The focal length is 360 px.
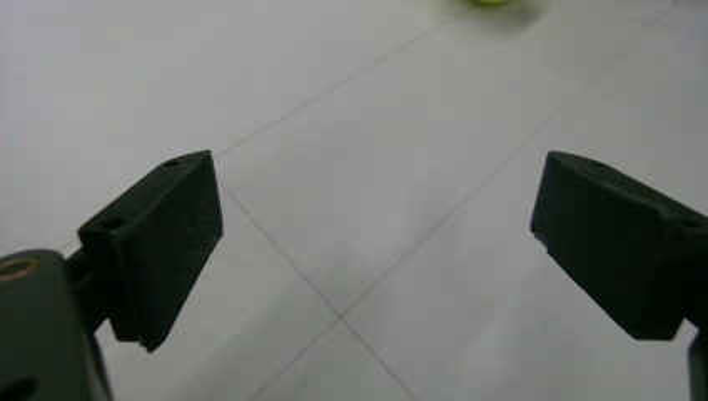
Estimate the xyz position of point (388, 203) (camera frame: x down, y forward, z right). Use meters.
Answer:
(0.001, 0.156, 0.015)

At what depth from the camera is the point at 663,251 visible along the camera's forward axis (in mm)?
62

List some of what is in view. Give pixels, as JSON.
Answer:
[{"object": "ball", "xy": [488, 2]}]

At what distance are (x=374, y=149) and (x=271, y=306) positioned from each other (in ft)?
0.282

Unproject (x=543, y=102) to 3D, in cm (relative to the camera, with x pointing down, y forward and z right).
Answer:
(-5.3, 19.6, 10.3)

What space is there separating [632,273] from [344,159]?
12.1cm

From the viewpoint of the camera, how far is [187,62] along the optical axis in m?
0.208

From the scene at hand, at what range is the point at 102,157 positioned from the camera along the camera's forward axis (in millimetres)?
168

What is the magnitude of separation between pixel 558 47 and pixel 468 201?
0.462 feet

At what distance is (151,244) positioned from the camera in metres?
0.067

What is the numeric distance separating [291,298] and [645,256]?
4.08 inches

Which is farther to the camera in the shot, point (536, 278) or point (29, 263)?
point (536, 278)

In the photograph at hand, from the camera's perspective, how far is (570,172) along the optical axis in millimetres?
81

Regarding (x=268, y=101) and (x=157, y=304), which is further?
(x=268, y=101)

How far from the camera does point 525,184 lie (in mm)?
165

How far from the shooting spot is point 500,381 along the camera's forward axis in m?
0.118

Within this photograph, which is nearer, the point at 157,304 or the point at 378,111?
the point at 157,304

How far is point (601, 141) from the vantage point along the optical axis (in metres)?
0.182
